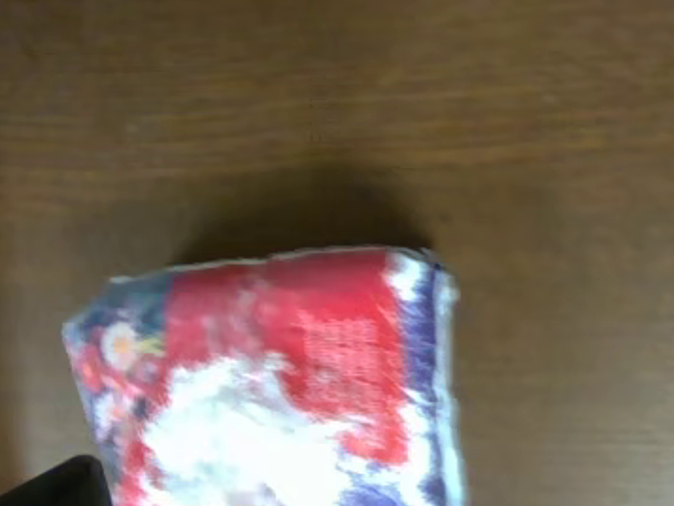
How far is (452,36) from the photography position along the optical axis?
0.222 meters

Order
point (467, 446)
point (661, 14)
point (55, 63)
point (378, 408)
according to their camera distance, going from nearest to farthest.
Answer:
1. point (378, 408)
2. point (661, 14)
3. point (467, 446)
4. point (55, 63)

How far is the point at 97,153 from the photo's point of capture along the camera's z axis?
0.868 ft

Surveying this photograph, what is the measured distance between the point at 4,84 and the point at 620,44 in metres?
0.246

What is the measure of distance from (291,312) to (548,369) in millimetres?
102

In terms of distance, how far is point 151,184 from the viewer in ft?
0.850

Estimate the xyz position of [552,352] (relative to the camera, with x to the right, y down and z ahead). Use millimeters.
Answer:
(81, 37, 221)

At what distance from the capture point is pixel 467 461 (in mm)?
232

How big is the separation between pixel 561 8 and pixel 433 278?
0.358 feet

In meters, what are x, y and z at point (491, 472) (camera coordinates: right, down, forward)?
(0.060, 0.085, 0.230)

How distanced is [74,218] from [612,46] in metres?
0.223

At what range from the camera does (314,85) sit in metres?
0.237

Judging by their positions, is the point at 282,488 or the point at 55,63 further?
the point at 55,63

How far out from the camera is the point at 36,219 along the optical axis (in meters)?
0.275

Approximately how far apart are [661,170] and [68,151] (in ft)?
0.766

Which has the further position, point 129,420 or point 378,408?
point 129,420

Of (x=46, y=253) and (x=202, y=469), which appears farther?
(x=46, y=253)

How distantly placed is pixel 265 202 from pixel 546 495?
0.517 ft

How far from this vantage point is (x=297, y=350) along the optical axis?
186 mm

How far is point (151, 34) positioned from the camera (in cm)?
25.4

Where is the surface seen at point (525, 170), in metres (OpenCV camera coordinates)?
(0.069, -0.030, 0.218)

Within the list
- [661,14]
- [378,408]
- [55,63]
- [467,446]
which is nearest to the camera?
[378,408]

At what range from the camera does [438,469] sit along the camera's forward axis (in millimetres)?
185
